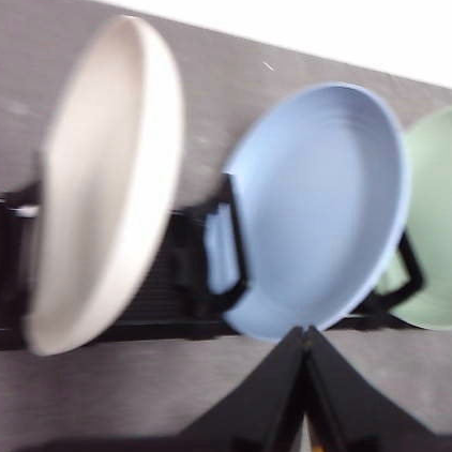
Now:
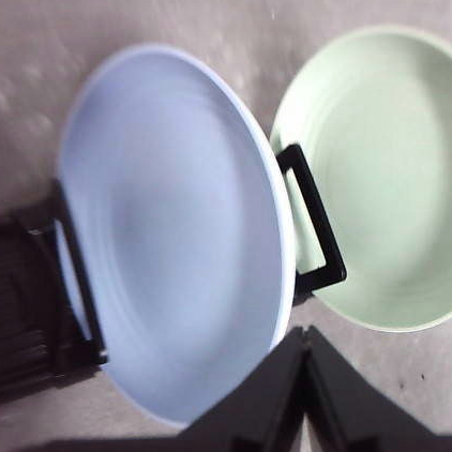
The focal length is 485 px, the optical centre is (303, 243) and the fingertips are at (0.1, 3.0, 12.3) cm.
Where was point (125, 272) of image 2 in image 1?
[260, 251]
